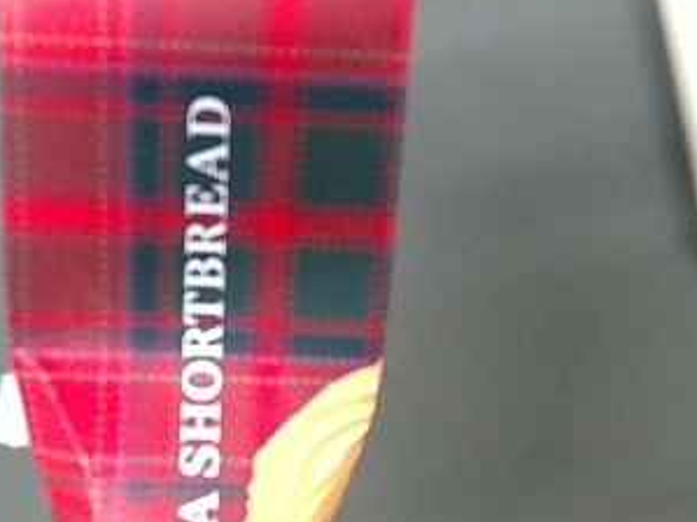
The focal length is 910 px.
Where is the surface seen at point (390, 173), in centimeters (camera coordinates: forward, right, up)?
(9.4, 0.4, 0.9)

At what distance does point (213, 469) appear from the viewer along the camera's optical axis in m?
0.10

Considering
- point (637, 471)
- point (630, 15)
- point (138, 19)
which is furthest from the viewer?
point (637, 471)

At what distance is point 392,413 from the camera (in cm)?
45.3

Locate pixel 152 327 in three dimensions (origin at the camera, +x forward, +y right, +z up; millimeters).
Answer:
(94, -21, -7)

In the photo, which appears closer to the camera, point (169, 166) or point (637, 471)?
point (169, 166)

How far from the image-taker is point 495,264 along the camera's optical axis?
0.44m

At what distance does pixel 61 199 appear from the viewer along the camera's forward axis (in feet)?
0.29

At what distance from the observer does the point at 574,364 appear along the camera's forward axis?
45.4 centimetres

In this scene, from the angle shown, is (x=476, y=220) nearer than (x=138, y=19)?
No

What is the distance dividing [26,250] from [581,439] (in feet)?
1.34

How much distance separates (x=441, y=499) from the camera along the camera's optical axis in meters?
0.46

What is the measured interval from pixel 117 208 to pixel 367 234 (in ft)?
0.09

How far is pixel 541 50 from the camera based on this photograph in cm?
42.1

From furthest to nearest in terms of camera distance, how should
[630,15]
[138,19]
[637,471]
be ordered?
[637,471]
[630,15]
[138,19]

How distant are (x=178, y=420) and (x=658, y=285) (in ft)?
1.28

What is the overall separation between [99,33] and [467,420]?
392 millimetres

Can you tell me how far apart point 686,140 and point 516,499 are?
19.5cm

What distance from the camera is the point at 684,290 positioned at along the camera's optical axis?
0.45 meters

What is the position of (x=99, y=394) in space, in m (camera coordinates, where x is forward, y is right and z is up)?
(0.095, -0.027, -0.014)

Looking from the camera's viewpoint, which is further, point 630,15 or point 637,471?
point 637,471

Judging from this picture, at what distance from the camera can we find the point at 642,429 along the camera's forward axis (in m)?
0.46
